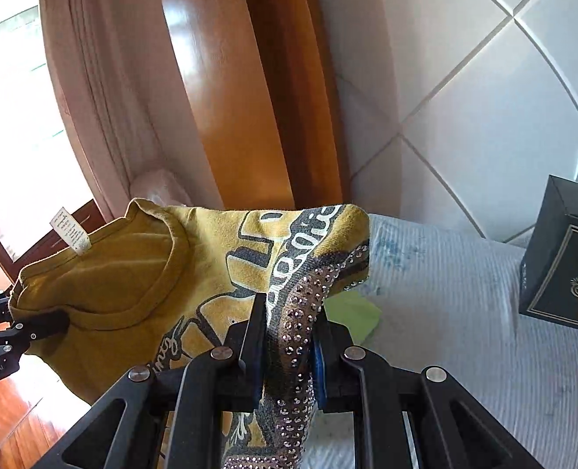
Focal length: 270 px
the surface at (242, 153) camera depth: 29 inches
the surface at (290, 125) z-depth: 25 inches
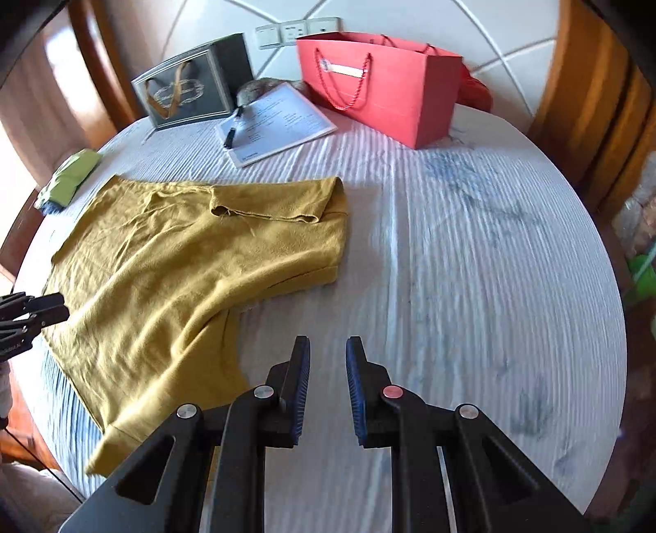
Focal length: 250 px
the surface at (192, 244) camera depth: 10 inches
the surface at (173, 141) z-depth: 16 inches
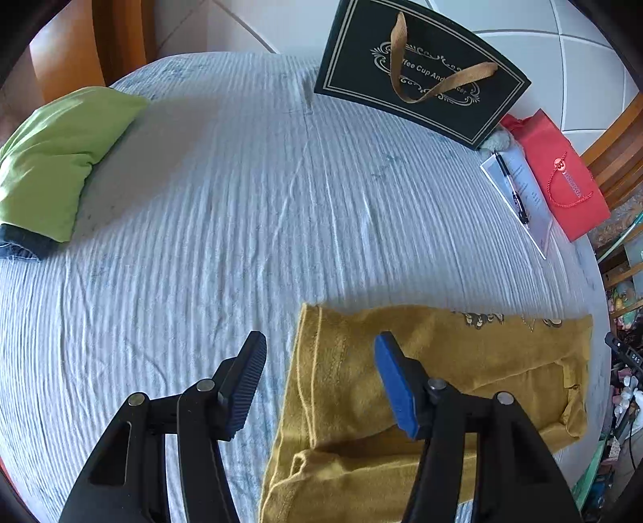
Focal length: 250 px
the surface at (473, 145) camera depth: 13 inches
the surface at (473, 138) z-depth: 12 inches
